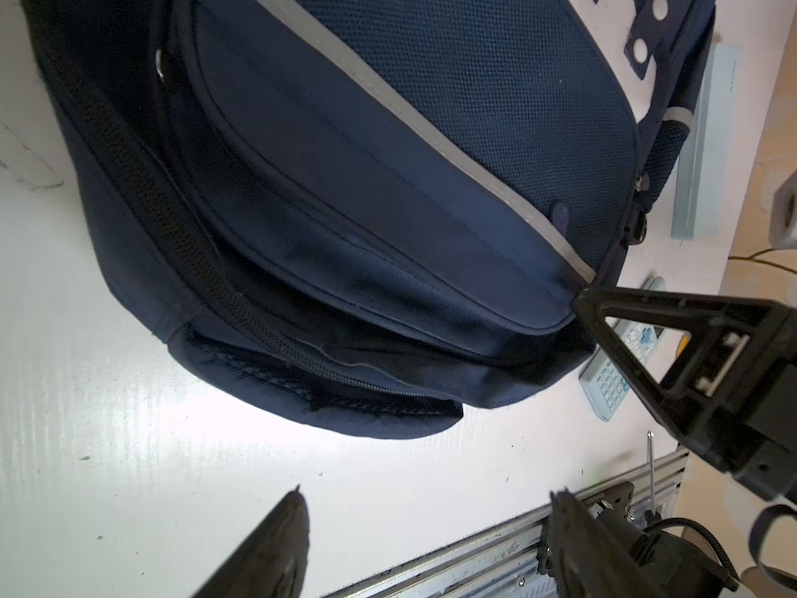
Prompt: How much more must the gripper move forward for its fingers to be level with the bag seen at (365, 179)? Reply in plain English.
Response: Around 9.6 cm to go.

Prompt: With a tolerance of 3 cm, is the gripper pointed at the bag? (Y/N)
Response: N.

